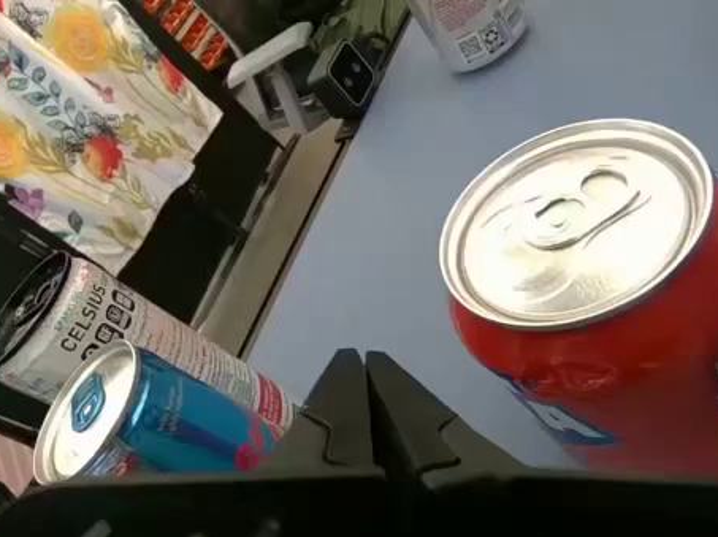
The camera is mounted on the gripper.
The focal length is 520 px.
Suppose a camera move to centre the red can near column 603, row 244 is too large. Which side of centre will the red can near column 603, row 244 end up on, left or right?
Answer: left
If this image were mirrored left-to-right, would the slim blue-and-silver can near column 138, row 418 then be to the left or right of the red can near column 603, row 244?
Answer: right
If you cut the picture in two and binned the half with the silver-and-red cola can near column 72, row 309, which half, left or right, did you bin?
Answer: left
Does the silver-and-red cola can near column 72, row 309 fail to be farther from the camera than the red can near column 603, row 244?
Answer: no
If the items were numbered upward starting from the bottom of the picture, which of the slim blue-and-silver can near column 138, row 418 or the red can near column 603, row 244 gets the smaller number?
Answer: the slim blue-and-silver can
